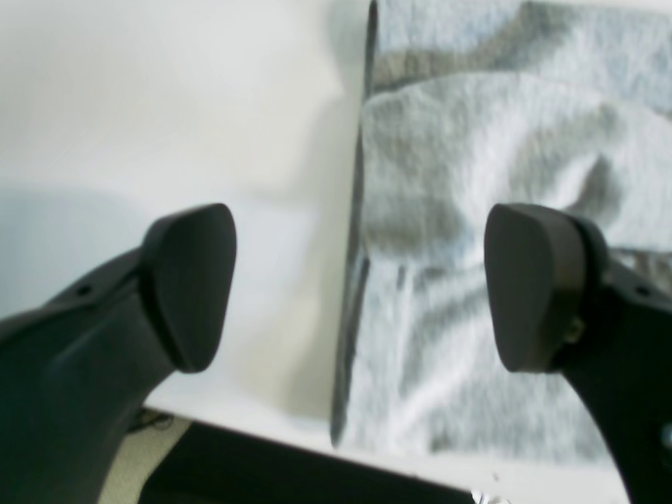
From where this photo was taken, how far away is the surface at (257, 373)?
Depth: 17.2cm.
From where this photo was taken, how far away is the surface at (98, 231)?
Depth: 17.7cm.
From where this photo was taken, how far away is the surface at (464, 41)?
Depth: 14.6cm.
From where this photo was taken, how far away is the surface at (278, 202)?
Depth: 16.8cm.
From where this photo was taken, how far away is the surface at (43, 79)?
Depth: 17.5cm.
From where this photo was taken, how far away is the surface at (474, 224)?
Depth: 12.6cm.
